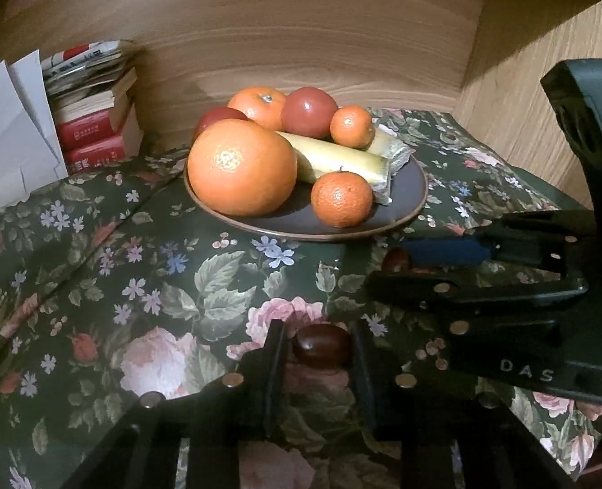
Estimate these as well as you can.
Next: depth of the surface at (x=288, y=79) minus depth of the surface at (x=269, y=121). Answer in meters.
~0.098 meters
How much distance lies between the surface at (x=267, y=461) and the surface at (x=288, y=79), point to point? Answer in meters.
~0.376 meters
Check: the surface at (x=159, y=81) nearer than 0.18 meters to camera?
no
How far does the camera sit from the surface at (x=253, y=167)? Answer in meters.
~0.138 meters
